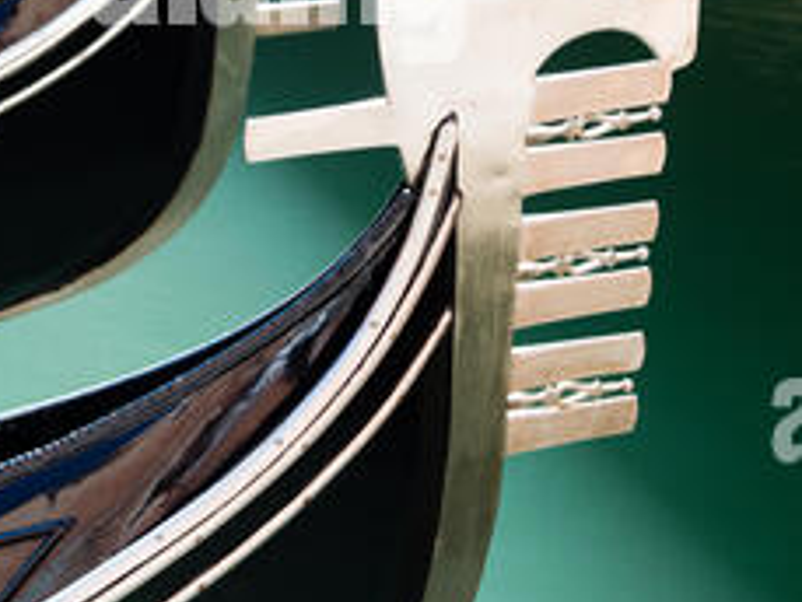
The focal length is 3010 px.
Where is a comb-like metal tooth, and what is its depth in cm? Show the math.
Position in the image: (586, 229)
Edge pixels: (523, 239), (656, 218)
Apparent size = √((656 - 523)² + (239 - 218)²) = 135 px
True size ≈ 12.7 cm
Distance from the camera = focal length × true size / apparent size = 3010 × 12.7 / 135 = 283.2 cm
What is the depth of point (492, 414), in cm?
287.0
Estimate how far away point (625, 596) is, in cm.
370.9
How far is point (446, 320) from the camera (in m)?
2.80
